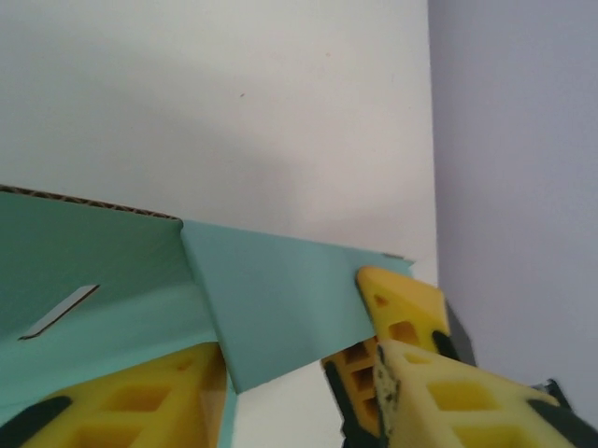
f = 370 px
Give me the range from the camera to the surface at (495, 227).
about 62.0 centimetres

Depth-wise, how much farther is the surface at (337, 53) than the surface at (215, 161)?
about 12.7 centimetres

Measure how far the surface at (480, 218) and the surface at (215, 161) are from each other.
about 53.0 centimetres

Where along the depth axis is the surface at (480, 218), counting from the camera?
about 63.3 centimetres

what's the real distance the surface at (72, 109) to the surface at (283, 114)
about 17.5 centimetres

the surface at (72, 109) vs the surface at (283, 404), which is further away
the surface at (283, 404)

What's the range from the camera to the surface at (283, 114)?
about 32.4 centimetres

